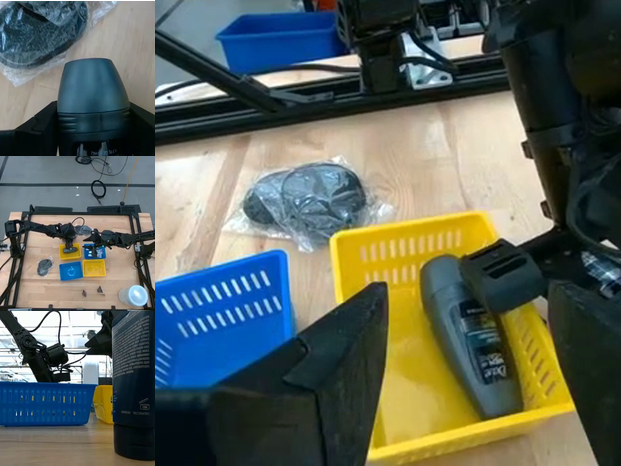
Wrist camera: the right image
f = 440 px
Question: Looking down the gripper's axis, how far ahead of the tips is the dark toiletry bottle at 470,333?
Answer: 135 millimeters

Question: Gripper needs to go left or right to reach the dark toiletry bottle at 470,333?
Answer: Right

